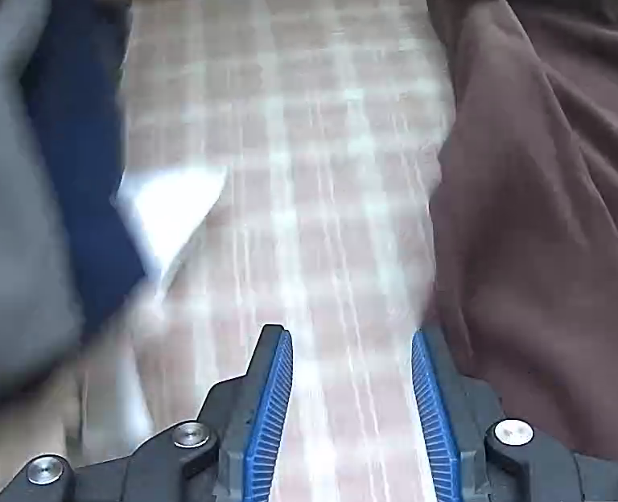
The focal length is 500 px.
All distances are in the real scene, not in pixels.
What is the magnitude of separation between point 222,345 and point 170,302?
32mm

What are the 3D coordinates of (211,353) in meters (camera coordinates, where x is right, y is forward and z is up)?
(-0.043, 0.211, -0.045)

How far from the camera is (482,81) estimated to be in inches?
9.02

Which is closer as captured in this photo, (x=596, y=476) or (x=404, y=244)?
(x=596, y=476)

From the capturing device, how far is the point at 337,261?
22.9cm

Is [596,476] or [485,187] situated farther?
[485,187]

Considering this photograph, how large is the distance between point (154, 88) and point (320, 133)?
0.106 m

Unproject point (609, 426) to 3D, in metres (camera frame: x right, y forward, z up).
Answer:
(0.113, 0.158, -0.071)

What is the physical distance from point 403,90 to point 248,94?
0.292ft

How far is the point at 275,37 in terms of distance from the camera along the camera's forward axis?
289 mm

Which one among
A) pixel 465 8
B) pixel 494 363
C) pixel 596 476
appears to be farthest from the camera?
pixel 465 8

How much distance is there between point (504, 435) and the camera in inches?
2.86

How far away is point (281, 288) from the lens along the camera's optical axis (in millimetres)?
224

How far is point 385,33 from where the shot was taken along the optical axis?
0.950ft

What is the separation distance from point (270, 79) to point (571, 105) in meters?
0.169

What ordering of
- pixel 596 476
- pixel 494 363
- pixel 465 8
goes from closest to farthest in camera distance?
pixel 596 476
pixel 494 363
pixel 465 8

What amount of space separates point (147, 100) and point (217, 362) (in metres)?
0.159

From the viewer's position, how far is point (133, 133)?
0.262 meters

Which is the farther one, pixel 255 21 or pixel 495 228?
pixel 255 21

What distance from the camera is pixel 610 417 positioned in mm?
159

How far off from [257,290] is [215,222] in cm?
4.1

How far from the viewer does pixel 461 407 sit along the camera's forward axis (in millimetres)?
84

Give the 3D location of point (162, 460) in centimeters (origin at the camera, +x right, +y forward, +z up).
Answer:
(-2.4, 7.2, -3.3)
